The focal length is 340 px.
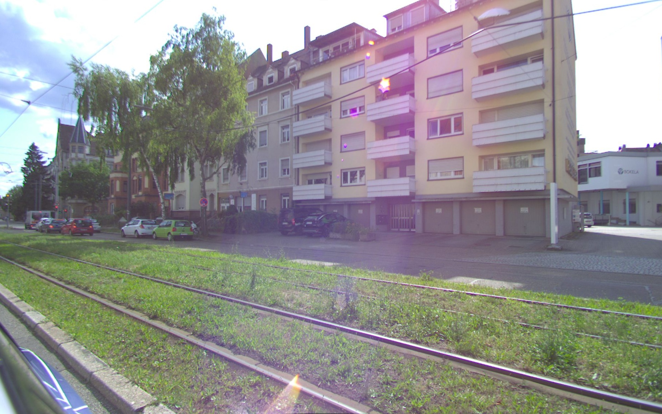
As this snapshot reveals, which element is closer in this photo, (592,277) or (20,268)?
(592,277)

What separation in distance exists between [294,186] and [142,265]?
2265 cm

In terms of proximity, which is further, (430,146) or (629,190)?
(629,190)

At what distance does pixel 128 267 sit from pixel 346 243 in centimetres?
1204

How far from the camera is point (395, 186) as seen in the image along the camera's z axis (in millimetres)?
24301

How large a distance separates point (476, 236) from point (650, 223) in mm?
47788

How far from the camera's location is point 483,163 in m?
22.2

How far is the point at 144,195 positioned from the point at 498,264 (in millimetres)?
48965

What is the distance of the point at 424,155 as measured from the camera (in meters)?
24.1

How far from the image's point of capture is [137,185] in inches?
1966

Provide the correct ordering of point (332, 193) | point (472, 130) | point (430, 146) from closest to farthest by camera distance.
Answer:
point (472, 130) < point (430, 146) < point (332, 193)

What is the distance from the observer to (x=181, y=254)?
13450 mm

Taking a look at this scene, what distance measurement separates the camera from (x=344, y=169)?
28.5 meters

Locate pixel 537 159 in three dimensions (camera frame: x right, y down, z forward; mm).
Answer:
(12616, -2672, 20533)

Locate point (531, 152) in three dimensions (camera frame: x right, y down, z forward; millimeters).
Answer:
(12243, -3075, 20483)

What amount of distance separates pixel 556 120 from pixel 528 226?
19.6ft

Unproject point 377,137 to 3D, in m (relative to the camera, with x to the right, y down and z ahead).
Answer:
(4.01, -5.23, 26.97)

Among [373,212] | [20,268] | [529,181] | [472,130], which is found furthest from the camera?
[373,212]

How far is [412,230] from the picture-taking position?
2627 cm

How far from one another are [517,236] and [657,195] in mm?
47362

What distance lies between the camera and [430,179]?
23.9 metres

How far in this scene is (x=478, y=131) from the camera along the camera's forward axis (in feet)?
68.1

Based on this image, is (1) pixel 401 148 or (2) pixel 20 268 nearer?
(2) pixel 20 268
